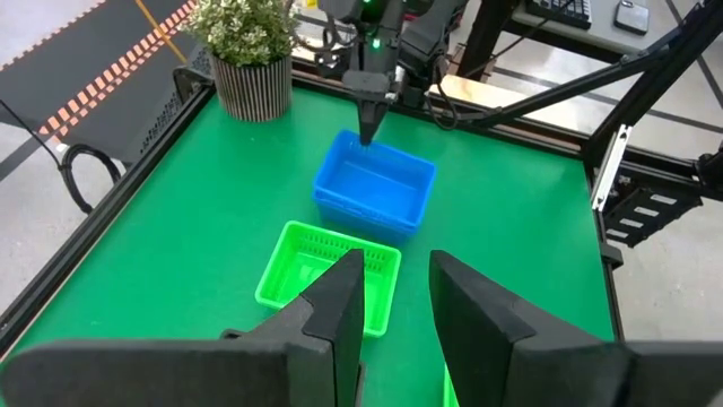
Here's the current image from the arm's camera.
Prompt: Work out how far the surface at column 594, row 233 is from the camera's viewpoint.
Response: 0.61 m from the camera.

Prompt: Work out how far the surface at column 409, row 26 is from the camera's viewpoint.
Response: 0.62 m from the camera.

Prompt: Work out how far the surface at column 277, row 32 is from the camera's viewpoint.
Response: 0.54 m from the camera.

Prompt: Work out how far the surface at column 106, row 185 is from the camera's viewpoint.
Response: 1.47 m from the camera.

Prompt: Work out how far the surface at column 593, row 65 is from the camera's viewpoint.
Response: 2.59 m from the camera.

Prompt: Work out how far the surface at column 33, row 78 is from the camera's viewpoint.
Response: 1.76 m from the camera.

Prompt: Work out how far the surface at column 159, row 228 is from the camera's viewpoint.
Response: Approximately 0.51 m.

